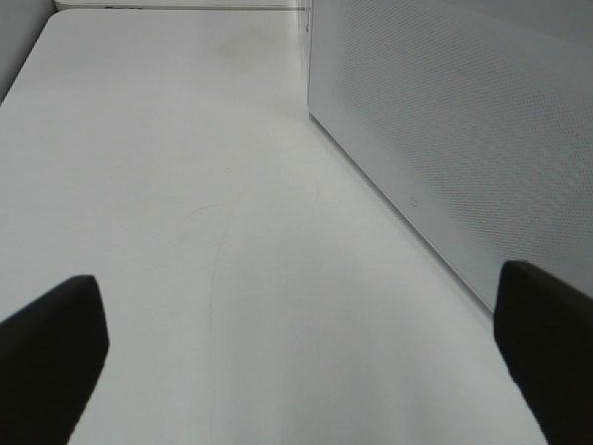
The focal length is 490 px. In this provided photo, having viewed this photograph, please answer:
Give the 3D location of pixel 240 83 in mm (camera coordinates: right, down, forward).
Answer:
(-67, -166, 586)

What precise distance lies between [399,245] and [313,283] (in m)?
0.087

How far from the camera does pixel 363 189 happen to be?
0.484 meters

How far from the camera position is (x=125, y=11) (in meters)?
0.683

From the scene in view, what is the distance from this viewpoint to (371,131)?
44.2cm

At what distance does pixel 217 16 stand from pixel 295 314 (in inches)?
18.42

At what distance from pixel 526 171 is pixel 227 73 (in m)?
0.401

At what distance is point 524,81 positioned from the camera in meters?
0.277

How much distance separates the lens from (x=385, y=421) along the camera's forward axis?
0.352 meters

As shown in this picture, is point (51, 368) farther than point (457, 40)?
No

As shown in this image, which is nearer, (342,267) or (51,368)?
(51,368)

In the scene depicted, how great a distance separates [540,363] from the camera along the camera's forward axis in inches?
4.16

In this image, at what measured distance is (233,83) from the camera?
0.586 metres

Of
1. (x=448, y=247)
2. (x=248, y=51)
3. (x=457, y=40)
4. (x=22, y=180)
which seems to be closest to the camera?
(x=457, y=40)

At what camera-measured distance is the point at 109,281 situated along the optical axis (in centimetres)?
41.7

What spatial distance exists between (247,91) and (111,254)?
0.825 ft

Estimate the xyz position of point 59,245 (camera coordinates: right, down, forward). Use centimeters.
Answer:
(-20.6, 2.0, 44.0)

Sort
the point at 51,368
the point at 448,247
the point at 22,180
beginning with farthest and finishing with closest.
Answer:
1. the point at 22,180
2. the point at 448,247
3. the point at 51,368

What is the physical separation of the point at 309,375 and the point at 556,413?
0.282 meters

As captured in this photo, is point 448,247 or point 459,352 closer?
point 459,352

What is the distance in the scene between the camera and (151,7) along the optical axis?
690 millimetres

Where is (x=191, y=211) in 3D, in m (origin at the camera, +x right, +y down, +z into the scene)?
(-0.098, -0.010, 0.464)
